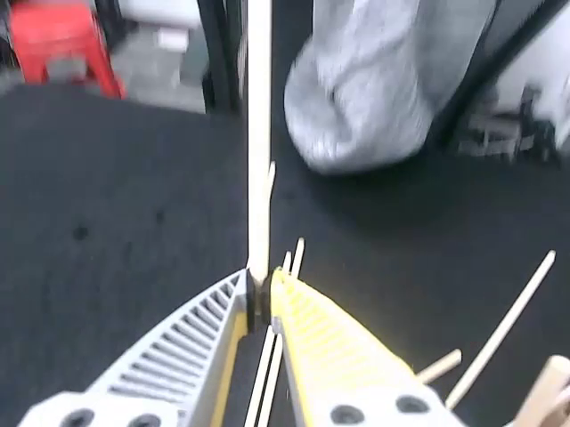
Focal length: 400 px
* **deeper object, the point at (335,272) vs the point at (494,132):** The point at (494,132)
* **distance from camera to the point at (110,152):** 0.444 meters
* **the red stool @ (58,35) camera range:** 1.234 meters
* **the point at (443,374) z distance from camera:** 0.303 meters
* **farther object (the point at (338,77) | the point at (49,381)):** The point at (338,77)
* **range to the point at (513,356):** 0.314 meters
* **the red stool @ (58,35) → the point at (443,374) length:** 1.381 meters
